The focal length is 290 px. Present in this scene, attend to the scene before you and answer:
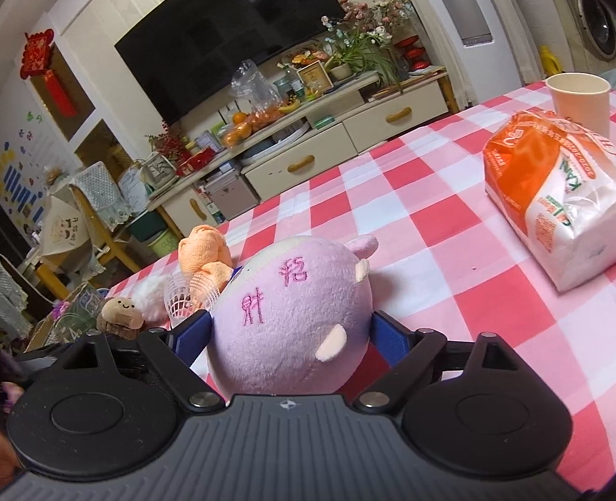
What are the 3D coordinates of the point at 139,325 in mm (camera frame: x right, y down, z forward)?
(-217, 99, 320)

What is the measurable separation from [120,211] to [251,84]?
109.2 centimetres

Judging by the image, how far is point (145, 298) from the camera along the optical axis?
32.0 centimetres

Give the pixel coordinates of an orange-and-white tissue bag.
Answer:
(549, 192)

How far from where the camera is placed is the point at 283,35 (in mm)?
1167

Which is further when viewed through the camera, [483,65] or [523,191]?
[483,65]

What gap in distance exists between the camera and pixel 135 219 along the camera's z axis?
155.2cm

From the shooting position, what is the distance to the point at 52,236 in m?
1.144

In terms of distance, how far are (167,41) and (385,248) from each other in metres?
1.644

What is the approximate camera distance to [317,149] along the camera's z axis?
4.213ft

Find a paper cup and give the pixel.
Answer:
(581, 99)

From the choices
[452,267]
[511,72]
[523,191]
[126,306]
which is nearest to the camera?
[523,191]

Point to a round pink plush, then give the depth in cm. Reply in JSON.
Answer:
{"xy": [292, 310], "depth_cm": 10.7}

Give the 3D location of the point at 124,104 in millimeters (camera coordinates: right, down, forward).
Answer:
(-1116, -892, 1347)

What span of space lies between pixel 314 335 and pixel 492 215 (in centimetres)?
18.5

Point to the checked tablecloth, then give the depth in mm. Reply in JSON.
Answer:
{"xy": [424, 216], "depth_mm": 246}

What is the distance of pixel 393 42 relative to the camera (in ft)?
3.776

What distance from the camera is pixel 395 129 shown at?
4.049ft

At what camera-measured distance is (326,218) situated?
13.05 inches

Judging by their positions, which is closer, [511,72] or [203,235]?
[203,235]

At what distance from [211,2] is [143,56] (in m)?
0.492
